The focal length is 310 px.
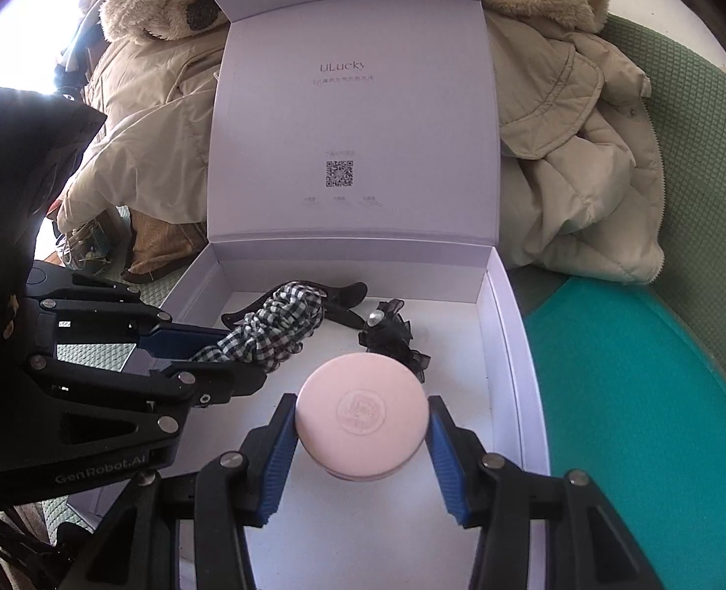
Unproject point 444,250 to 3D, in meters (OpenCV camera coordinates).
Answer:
(0.057, -0.031, 0.206)

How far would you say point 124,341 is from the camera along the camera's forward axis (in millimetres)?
116

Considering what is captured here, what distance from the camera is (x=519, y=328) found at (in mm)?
145

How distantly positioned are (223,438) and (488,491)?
6.33 inches

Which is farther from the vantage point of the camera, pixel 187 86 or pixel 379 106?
pixel 187 86

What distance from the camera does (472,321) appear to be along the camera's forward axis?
218mm

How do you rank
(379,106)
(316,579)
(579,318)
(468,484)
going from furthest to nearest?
(579,318) → (379,106) → (316,579) → (468,484)

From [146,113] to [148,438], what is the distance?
0.283m

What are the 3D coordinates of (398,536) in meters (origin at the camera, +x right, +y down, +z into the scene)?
(0.019, 0.122, 0.117)

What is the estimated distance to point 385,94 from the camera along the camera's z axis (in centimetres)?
18.3

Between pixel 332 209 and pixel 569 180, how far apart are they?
20.1cm

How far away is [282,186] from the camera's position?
20.8 cm

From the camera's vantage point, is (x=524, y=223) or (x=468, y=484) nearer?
(x=468, y=484)

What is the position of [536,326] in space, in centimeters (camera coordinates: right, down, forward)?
(13.8, 2.2, 21.2)

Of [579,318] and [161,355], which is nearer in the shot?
[161,355]

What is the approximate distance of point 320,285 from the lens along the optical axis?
22.6 centimetres

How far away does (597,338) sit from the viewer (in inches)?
7.83

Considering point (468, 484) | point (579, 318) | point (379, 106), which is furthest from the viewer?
point (579, 318)

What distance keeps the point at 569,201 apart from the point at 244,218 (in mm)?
262

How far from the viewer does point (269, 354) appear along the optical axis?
0.145m

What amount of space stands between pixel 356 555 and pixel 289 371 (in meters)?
0.125

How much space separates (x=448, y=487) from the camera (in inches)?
2.96

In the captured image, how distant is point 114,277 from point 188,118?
23.7 centimetres
